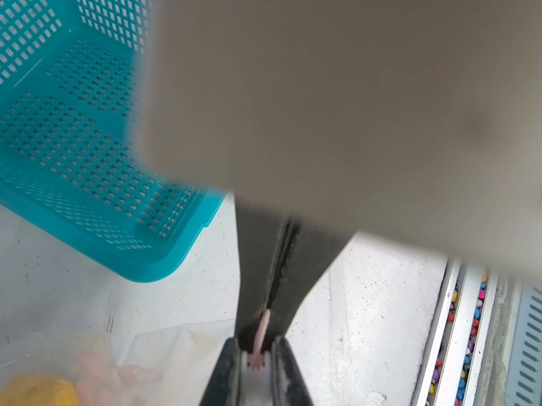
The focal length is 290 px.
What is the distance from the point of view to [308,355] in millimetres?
333

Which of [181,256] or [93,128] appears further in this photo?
[93,128]

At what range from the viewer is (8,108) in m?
0.359

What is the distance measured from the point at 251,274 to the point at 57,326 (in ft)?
1.046

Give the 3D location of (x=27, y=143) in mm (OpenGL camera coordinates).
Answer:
(-300, 69, -350)

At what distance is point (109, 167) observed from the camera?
35.5 centimetres

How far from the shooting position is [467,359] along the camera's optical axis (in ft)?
1.176

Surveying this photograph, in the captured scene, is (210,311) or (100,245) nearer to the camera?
(100,245)

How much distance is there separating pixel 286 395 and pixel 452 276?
1.267ft

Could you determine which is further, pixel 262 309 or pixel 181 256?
pixel 181 256

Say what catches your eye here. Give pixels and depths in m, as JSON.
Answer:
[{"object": "small white slider", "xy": [258, 382], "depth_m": 0.092}]

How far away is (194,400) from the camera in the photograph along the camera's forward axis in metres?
0.304

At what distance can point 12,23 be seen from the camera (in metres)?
0.337

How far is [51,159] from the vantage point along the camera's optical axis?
347 mm

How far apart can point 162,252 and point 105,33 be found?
1.116 feet

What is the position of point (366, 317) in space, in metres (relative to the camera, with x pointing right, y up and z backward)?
(0.110, -0.124, -0.353)

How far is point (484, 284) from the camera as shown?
1.269 ft

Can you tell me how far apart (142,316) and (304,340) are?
17.8 centimetres
